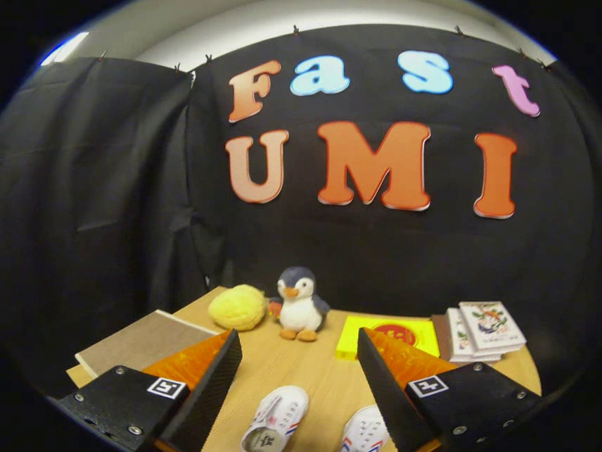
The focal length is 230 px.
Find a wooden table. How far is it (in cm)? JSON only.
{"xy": [306, 369], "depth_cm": 44.5}
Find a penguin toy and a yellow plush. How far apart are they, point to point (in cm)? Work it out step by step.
Penguin toy: pixel (299, 305), depth: about 58.5 cm
Yellow plush: pixel (238, 307), depth: about 58.9 cm
Gap across the image: about 16.7 cm
Depth gap = 58.9 - 58.5 = 0.4 cm
Straight-line distance = sqrt(gap across the image^2 + depth gap^2) = sqrt(16.7^2 + 0.4^2) = 16.7 cm
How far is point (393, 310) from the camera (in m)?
0.741
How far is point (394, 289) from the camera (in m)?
0.727
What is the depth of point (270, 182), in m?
0.868
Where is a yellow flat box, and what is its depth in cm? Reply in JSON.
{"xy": [351, 336], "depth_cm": 51.4}
